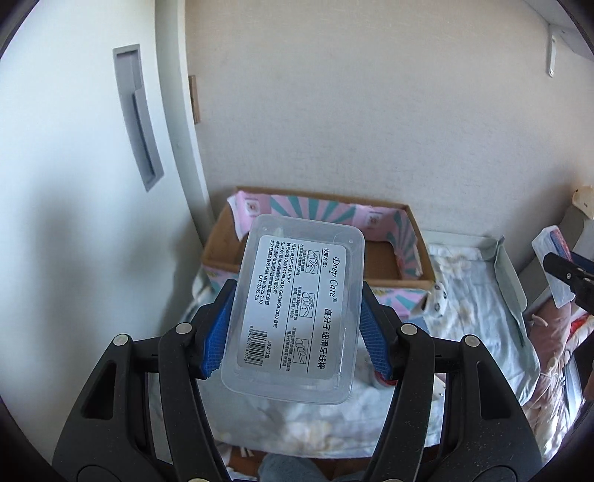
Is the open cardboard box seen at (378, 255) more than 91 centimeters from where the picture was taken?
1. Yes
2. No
2
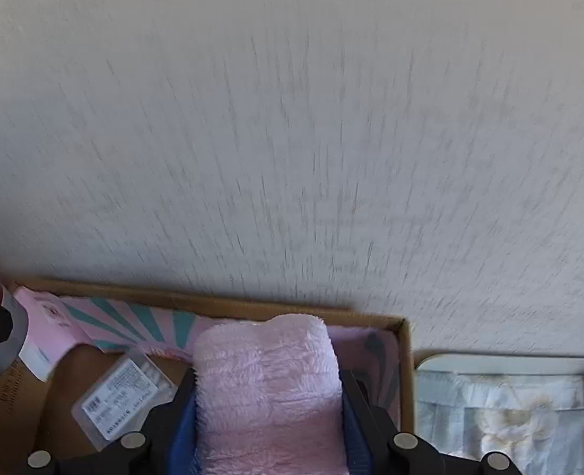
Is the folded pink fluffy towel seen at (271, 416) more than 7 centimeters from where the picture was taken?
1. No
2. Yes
2
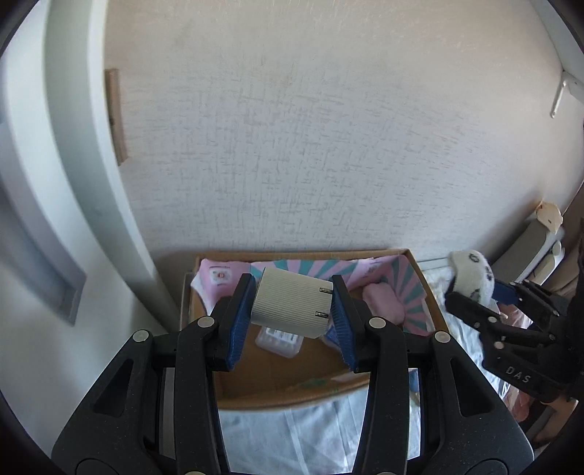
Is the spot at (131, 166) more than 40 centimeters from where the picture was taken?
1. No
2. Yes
1
